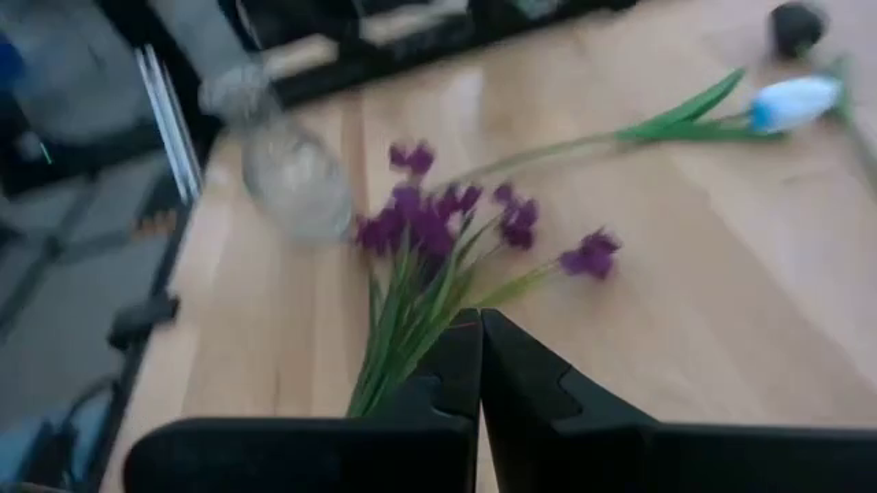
Prompt: Do you know how far the fingertips are from the purple flower at pixel (589, 259)?
Response: About 174 millimeters.

